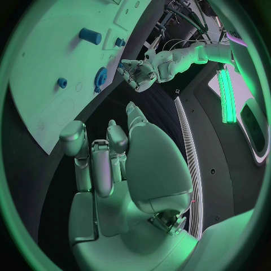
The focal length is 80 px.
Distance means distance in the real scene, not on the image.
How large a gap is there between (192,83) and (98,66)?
10.696ft

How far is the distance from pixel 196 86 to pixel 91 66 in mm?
3017

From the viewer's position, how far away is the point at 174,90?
8.779 feet

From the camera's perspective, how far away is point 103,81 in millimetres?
238

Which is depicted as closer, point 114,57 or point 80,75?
point 80,75

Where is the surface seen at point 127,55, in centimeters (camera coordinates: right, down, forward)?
(-3.1, -36.7, 34.4)

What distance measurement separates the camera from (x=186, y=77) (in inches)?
86.67

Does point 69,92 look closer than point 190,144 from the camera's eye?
Yes

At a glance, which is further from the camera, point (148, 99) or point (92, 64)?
point (148, 99)

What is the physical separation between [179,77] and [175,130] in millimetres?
2088

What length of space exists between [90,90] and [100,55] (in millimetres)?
97

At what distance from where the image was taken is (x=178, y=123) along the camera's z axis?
1851 millimetres

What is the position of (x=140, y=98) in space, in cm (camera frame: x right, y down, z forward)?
(11.3, -48.5, 119.9)

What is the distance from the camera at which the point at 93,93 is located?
0.833ft

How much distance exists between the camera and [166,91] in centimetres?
280.6

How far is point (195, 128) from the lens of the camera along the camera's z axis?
1.477 metres

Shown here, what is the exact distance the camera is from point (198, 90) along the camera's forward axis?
1.717 meters
